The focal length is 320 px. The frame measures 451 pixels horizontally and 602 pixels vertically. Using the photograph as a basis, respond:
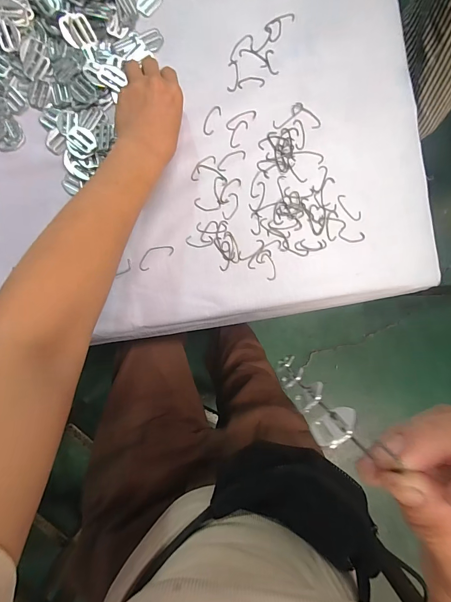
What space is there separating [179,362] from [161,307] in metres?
0.198

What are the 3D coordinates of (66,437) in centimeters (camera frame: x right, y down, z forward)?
(-46.6, 39.9, 95.8)

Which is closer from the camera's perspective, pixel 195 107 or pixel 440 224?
pixel 195 107

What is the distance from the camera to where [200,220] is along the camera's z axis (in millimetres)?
391

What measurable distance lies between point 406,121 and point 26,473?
51.3cm

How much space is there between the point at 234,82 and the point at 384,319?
3.478ft

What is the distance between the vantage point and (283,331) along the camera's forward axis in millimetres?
1210

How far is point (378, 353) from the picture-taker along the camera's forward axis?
123.3 cm

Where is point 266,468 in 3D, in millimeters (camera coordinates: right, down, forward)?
(47, 193, 380)

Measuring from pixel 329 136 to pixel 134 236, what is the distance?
271mm

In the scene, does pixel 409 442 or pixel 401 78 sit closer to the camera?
pixel 409 442

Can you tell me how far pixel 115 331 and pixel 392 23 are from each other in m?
0.518

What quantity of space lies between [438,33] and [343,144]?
1.373ft

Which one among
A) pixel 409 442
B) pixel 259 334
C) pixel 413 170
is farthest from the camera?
pixel 259 334

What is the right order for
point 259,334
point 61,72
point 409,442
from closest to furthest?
point 409,442
point 61,72
point 259,334

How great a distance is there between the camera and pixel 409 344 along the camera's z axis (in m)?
1.213

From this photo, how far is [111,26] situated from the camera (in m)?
0.374

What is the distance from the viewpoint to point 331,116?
1.312 ft

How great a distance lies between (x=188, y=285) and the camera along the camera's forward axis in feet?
1.274

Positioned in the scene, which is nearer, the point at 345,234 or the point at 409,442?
the point at 409,442

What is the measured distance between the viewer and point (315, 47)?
394 millimetres

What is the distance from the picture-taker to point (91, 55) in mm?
369

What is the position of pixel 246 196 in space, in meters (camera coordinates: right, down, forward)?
(0.026, -0.128, 0.395)
